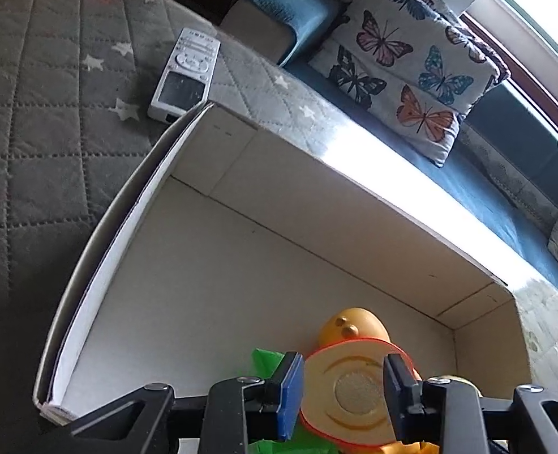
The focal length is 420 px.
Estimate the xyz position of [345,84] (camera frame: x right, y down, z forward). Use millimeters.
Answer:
(217, -497, 1389)

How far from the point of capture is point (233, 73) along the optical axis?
1.396 feet

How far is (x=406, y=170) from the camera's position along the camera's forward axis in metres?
0.50

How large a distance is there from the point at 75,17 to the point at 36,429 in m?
0.37

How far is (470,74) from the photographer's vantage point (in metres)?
1.36

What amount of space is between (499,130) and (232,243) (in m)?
1.72

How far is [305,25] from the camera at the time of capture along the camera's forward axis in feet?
3.64

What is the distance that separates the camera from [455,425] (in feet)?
0.23

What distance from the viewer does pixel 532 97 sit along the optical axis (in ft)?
5.78

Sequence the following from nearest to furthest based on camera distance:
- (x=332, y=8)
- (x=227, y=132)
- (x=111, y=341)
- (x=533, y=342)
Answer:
(x=111, y=341), (x=227, y=132), (x=533, y=342), (x=332, y=8)

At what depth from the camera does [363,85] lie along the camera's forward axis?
139.4cm

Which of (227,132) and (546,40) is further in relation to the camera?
(546,40)

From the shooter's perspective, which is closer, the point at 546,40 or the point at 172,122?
the point at 172,122

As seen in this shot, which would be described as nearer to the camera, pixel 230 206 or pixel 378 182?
pixel 230 206

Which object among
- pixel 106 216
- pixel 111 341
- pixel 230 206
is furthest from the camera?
pixel 230 206

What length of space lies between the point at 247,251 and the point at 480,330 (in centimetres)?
20.2

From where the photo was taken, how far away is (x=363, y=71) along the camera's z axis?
4.561ft

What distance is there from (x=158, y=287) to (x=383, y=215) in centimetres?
14.9

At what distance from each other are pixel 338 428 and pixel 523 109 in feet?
5.96

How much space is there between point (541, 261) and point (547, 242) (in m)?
0.26

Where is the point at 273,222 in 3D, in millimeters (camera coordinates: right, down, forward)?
(-4, -3, 288)

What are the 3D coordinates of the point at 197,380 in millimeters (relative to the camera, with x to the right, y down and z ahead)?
(-44, 77, 204)

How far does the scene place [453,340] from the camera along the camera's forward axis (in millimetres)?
330
